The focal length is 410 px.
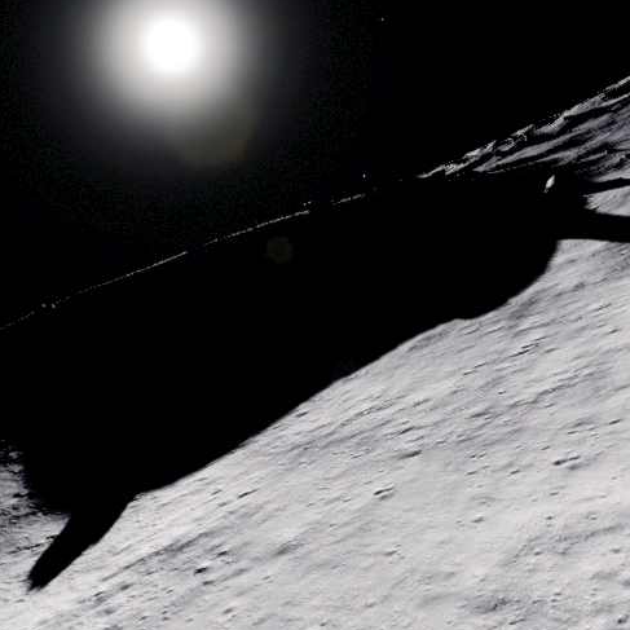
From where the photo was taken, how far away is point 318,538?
15.5 metres

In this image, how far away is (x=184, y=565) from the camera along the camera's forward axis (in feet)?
59.9

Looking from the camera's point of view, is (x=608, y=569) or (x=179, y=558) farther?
(x=179, y=558)

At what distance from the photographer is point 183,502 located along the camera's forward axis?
2673 cm

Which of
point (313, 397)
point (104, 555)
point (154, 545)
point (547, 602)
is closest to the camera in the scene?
point (547, 602)

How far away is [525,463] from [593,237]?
3622 cm

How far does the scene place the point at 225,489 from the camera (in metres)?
25.3

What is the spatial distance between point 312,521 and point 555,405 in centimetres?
1113

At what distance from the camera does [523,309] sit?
3256cm

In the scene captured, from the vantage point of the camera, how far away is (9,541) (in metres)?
30.0

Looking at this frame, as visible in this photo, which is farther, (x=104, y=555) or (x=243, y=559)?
(x=104, y=555)

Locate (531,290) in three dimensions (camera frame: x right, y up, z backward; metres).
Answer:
(18.75, 2.10, -36.25)

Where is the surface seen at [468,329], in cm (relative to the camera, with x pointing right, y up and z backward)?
(1227, -117, -3328)

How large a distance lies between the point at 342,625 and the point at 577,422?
11.0 metres

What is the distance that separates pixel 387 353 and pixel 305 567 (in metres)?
23.7

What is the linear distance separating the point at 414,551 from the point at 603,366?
1289cm

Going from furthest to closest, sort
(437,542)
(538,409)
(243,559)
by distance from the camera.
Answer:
1. (538,409)
2. (243,559)
3. (437,542)

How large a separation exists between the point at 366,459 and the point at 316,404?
12.9 m

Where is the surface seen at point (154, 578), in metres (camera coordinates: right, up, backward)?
(-7.09, -11.66, -18.43)

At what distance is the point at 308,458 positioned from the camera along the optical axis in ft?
77.3

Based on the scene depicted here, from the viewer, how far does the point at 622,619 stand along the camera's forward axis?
842 centimetres

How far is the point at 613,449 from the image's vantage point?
13343 mm

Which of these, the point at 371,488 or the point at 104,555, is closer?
the point at 371,488
